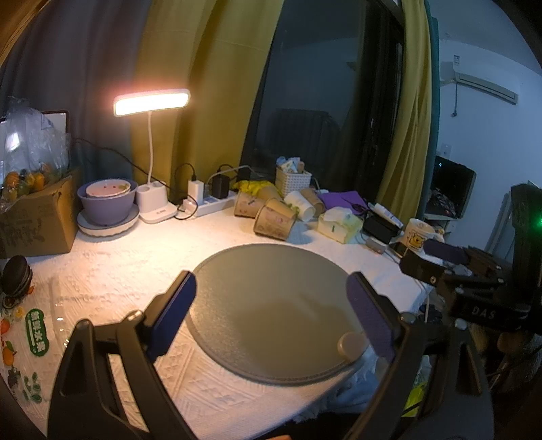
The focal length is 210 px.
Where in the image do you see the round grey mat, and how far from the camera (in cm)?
(271, 305), 30.6 cm

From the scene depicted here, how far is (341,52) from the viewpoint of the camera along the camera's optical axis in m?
0.863

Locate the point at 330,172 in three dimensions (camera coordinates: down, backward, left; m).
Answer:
(-0.288, -1.181, -0.359)

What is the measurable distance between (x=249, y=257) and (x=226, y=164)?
317mm

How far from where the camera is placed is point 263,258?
0.420 metres

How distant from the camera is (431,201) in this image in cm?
134.6

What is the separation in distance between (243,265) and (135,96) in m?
0.384

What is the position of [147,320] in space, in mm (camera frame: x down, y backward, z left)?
(42, -68, 51)

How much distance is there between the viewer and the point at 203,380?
0.175 m

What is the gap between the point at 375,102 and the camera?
3.358ft

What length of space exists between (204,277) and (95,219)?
30.0cm

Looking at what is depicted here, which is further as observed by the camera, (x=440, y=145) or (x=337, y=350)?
(x=440, y=145)

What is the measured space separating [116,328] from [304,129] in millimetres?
1029

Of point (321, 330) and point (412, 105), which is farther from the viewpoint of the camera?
point (412, 105)

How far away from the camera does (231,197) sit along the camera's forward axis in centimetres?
63.8

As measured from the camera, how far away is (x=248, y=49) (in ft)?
1.480

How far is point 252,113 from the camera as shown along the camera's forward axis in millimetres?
626

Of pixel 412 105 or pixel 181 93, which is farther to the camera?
pixel 412 105
